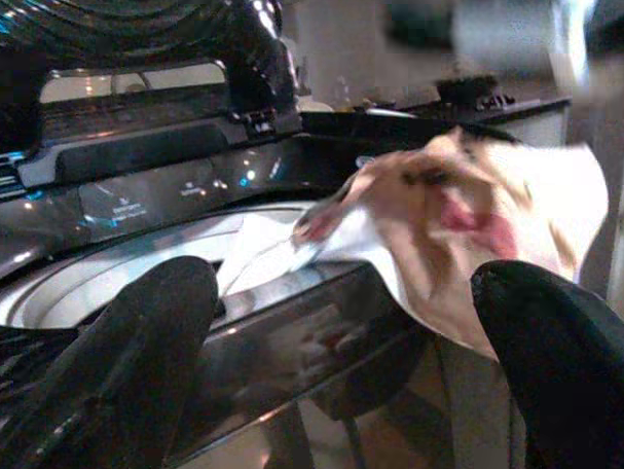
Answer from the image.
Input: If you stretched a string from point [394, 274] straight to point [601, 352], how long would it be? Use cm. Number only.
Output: 19.8
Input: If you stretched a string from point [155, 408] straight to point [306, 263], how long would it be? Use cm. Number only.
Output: 20.2
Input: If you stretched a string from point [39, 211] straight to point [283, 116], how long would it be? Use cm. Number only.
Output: 34.1
